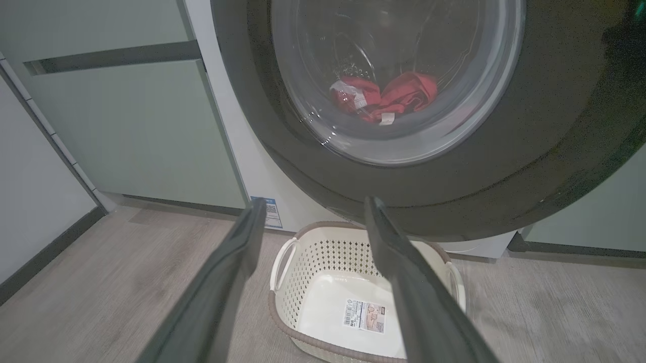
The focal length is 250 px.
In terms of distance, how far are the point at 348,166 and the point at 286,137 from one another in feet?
0.427

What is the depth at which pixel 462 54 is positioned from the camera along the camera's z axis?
0.387 m

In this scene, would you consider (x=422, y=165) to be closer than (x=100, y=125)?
Yes

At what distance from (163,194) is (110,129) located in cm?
22.9

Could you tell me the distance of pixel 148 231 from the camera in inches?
32.33

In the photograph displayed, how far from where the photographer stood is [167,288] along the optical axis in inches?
25.27

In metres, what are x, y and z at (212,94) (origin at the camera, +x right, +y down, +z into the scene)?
(-0.228, -0.202, 0.506)

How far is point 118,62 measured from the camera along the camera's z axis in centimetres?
51.7

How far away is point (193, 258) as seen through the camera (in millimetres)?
712

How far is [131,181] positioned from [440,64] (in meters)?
0.904

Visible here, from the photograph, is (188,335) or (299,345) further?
(299,345)

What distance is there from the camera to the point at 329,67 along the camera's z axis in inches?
19.39

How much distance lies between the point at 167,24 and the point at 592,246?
3.220 ft

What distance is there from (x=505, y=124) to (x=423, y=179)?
5.66 inches

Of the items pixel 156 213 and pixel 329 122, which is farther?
pixel 156 213

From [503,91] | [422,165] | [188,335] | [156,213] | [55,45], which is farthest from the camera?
[156,213]

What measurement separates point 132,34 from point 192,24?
0.144 m

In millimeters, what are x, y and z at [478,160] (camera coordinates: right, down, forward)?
(250, -52, 394)

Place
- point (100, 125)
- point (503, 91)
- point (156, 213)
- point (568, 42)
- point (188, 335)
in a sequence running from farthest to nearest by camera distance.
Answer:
point (156, 213), point (100, 125), point (503, 91), point (568, 42), point (188, 335)

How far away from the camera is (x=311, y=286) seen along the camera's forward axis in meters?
0.597

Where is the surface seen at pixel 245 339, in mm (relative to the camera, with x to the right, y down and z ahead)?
(-168, 318, 525)

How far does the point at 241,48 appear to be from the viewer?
38.0 centimetres

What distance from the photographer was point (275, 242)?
730 mm
